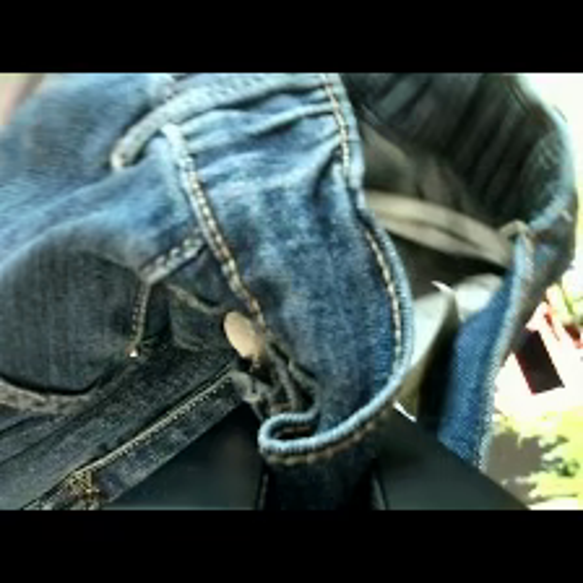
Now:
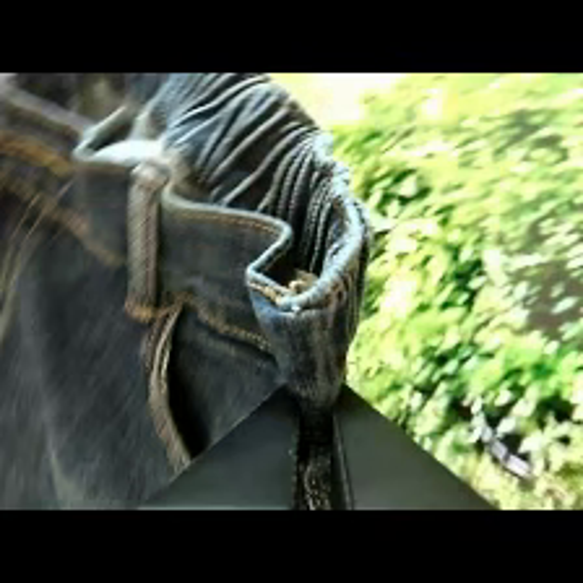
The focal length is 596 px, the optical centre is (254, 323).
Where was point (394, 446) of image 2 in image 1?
on the gripper
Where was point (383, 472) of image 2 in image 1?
on the gripper
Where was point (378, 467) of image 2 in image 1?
on the gripper
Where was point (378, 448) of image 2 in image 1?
on the gripper
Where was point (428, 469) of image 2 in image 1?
on the gripper
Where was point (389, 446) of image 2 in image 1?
on the gripper
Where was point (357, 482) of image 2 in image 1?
on the gripper
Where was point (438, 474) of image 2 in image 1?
on the gripper
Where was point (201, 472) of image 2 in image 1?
on the gripper
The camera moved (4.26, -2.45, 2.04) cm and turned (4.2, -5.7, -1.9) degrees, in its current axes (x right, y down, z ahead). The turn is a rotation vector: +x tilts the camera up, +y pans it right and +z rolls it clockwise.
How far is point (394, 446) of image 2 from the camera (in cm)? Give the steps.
In image 1: it moves with the camera, so can't triangulate
Depth by eye ≈ 11.9 cm
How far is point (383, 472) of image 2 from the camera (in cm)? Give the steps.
In image 1: it moves with the camera, so can't triangulate
Depth by eye ≈ 10.8 cm
